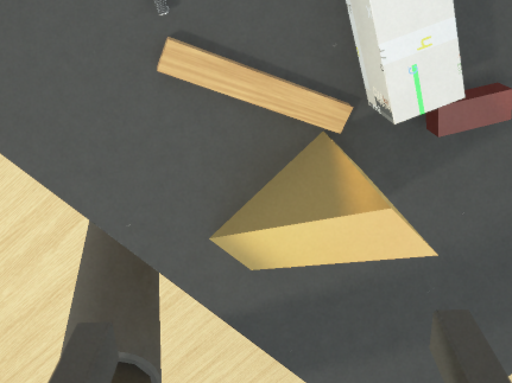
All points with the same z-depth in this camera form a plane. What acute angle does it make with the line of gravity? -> 59 degrees
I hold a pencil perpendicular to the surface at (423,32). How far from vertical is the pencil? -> 0 degrees
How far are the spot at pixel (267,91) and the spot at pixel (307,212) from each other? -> 91 millimetres
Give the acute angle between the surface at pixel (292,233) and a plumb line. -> 47 degrees
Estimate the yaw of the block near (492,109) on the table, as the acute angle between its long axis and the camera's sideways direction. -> 10 degrees
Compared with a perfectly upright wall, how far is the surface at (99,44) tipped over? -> 90 degrees
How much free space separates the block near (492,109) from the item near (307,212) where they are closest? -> 64 millimetres
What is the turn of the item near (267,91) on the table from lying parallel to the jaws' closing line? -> 25 degrees
